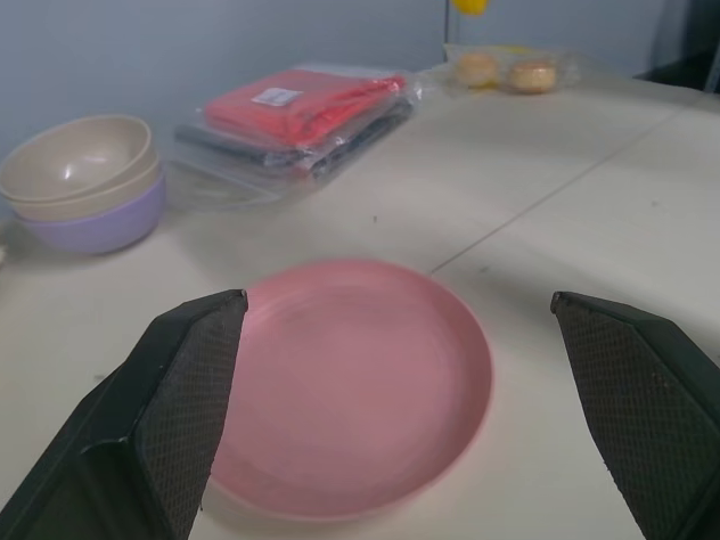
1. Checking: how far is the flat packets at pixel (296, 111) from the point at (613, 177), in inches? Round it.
Around 14 in.
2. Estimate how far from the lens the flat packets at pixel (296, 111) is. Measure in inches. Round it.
Around 20 in.
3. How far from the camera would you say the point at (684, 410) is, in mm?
Around 62 mm.
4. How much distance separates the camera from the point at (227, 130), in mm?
Around 536 mm.
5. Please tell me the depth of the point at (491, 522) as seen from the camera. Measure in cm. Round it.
Around 22 cm.
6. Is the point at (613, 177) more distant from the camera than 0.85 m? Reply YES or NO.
NO.
